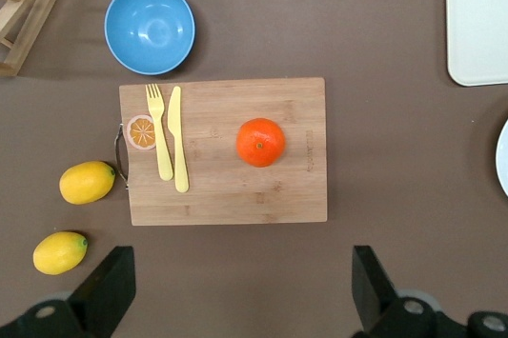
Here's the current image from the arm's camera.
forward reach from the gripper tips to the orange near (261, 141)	0.372 metres
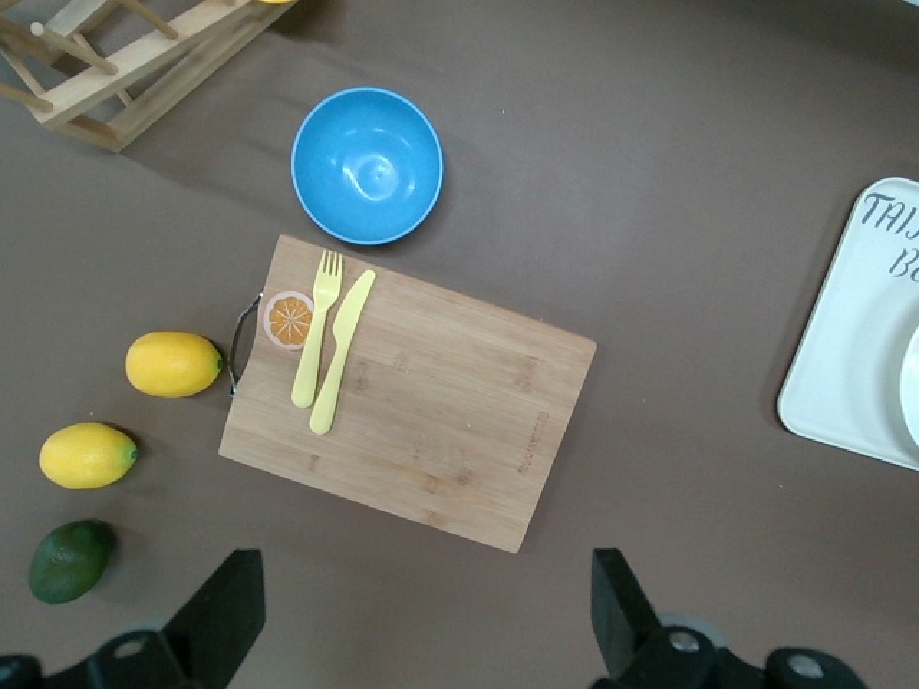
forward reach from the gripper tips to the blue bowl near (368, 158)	0.380 metres
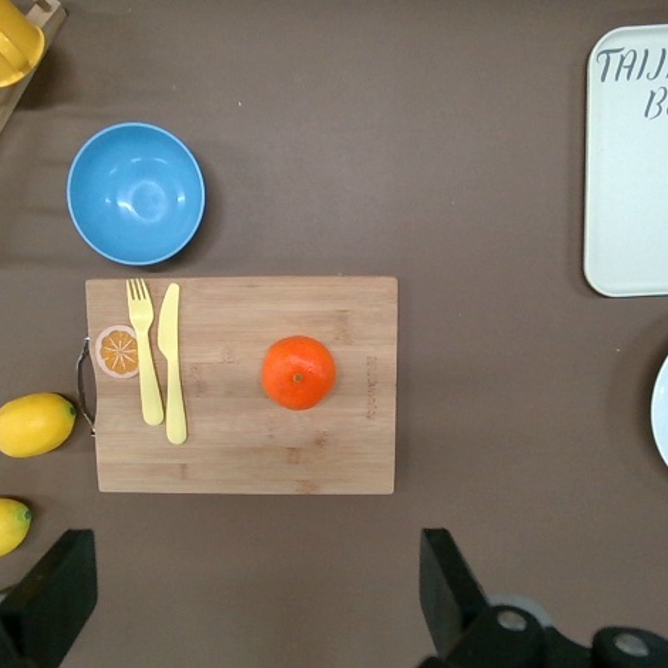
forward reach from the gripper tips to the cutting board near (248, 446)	0.428 metres
